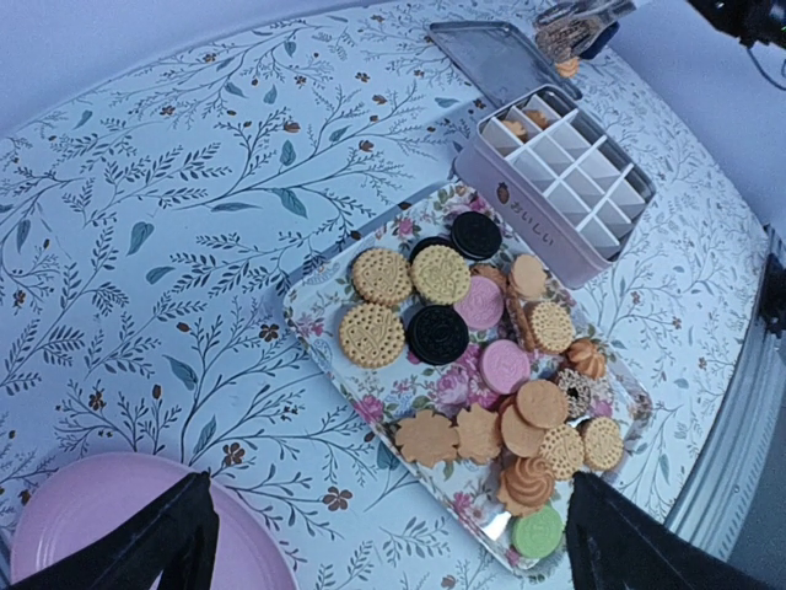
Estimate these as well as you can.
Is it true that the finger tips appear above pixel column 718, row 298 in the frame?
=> No.
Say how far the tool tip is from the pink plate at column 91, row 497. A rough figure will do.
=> Approximately 0.23 m.
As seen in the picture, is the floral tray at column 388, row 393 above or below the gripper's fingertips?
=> Above.
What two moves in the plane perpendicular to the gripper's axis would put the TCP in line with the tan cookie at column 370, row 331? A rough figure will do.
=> Left by 0.01 m, down by 0.07 m.
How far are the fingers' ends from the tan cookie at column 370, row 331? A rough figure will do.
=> Approximately 0.20 m.
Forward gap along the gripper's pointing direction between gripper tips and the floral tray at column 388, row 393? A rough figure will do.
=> Approximately 0.17 m.
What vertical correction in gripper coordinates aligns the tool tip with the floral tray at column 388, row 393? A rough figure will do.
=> Down by 0.11 m.
